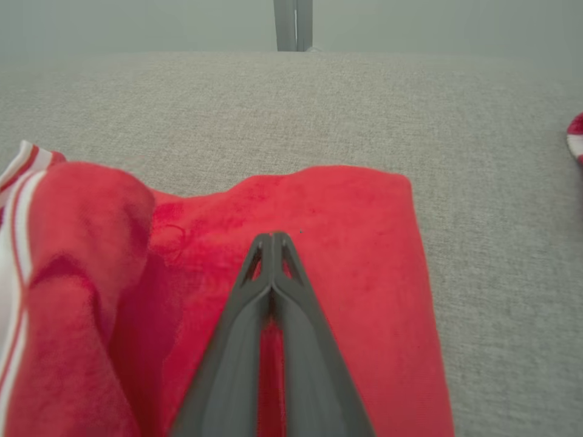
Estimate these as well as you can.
Query: Along the viewing direction, how far away is pixel 153,127, in cm? Answer in a sentence.
Result: From the lens, pixel 153,127 is about 22 cm away.
Query: Let me know the depth of pixel 126,106. (in cm) Answer in a sentence.
Result: Relative to the camera, pixel 126,106 sits at a depth of 24 cm.
Query: Please determine how far apart pixel 153,127 and pixel 557,142 are. (in cm) Answer in a sentence.
Result: distance from pixel 153,127 to pixel 557,142 is roughly 27 cm
Query: Report the depth difference of pixel 126,113 with respect to pixel 557,142. (in cm) Answer in a sentence.
Result: The depth offset of pixel 126,113 relative to pixel 557,142 is 4 cm.
